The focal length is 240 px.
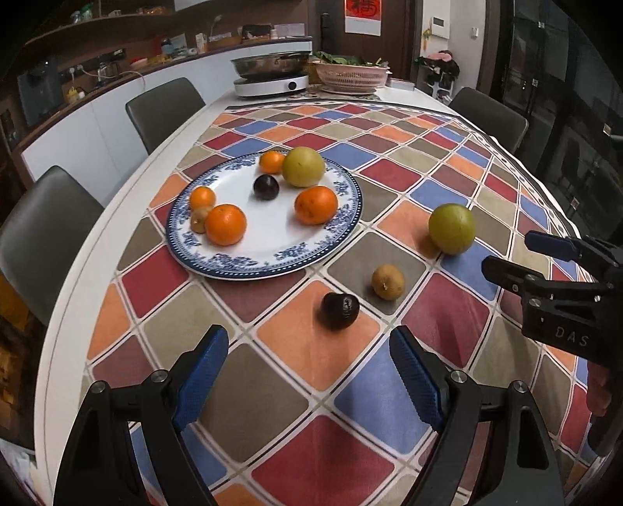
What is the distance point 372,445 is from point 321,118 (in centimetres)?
54.2

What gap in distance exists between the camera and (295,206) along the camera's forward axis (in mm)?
219

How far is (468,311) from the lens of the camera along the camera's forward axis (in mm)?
171

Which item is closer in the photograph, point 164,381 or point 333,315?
point 164,381

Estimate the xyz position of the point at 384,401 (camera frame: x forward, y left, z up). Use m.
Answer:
(0.136, -0.051, -0.092)

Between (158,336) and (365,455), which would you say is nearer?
(365,455)

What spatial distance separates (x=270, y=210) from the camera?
0.821ft

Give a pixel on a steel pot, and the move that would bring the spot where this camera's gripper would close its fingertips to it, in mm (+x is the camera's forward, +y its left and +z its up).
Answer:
(272, 73), offset (413, 107, 608)

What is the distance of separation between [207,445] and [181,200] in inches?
10.18

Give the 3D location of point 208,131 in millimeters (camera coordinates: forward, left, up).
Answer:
(440, 222, 297)

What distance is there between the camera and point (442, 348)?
0.155 m

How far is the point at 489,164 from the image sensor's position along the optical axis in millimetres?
348

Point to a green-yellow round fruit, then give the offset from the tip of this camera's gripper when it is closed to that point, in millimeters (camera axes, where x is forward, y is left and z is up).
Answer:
(303,167), offset (112, 6, 139)

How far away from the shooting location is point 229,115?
506 mm

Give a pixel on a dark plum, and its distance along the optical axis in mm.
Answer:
(266, 187), 248 mm

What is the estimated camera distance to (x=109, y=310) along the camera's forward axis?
17.9 centimetres

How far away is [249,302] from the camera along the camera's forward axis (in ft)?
0.613

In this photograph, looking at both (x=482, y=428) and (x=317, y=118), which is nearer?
(x=482, y=428)

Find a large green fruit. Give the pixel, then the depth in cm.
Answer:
(451, 229), 18.3 cm

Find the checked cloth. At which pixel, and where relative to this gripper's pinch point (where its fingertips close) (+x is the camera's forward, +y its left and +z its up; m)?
(350, 389), offset (0.013, -0.028, -0.048)

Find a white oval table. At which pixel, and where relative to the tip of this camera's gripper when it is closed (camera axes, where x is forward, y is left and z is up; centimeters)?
(128, 187), offset (19.6, 32.5, 17.4)

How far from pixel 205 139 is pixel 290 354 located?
1.486 feet

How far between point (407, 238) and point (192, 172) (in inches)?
12.75
